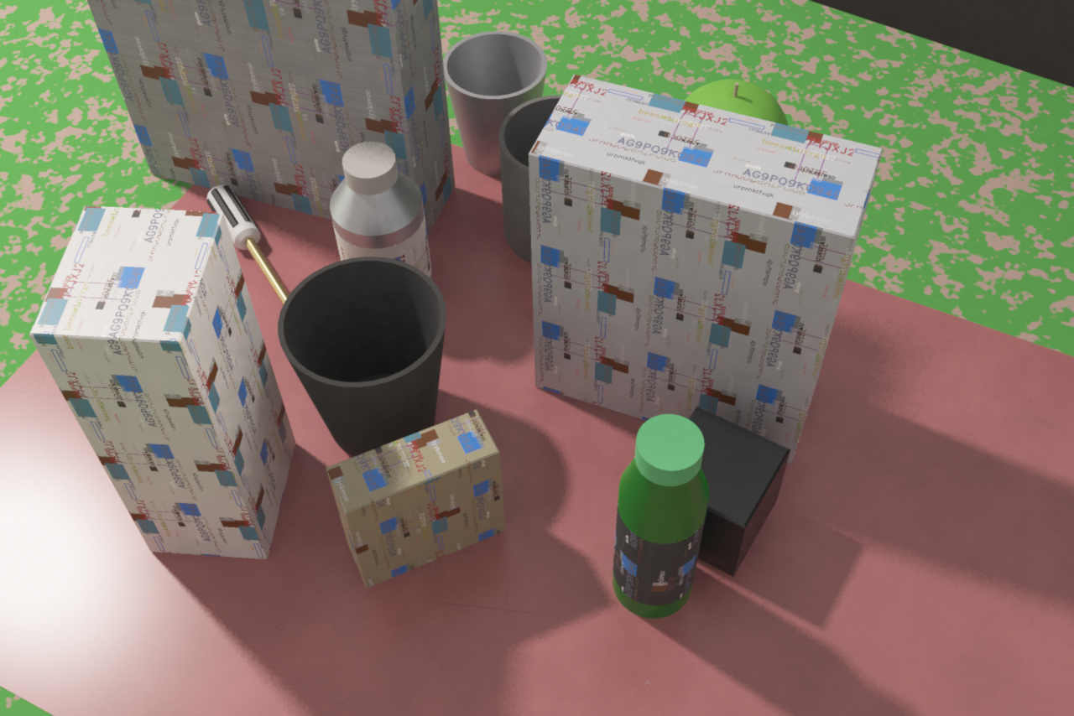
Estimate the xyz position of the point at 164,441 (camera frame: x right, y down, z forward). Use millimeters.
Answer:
(-174, 39, 564)

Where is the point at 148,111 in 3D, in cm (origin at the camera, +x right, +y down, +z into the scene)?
(-25.1, -16.0, 78.3)

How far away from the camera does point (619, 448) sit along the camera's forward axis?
0.692m

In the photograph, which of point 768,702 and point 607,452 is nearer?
point 768,702

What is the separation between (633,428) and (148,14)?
0.376m

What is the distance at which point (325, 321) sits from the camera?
26.65 inches

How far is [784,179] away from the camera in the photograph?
0.557m

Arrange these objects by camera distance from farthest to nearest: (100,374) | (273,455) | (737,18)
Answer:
(737,18)
(273,455)
(100,374)

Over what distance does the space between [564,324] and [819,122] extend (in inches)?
12.11

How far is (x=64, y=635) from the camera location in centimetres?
62.8

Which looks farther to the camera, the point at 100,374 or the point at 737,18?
the point at 737,18

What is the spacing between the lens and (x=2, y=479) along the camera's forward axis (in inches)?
27.03

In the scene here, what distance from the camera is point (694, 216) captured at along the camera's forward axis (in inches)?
22.11

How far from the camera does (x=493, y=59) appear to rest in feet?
2.675

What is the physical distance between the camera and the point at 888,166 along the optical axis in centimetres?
83.0

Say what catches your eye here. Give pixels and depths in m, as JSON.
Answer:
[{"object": "box", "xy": [170, 377], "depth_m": 0.522}, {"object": "bottle", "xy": [660, 518], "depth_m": 0.550}]

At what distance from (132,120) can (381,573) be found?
0.364 meters

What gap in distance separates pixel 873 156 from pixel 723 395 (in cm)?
15.7
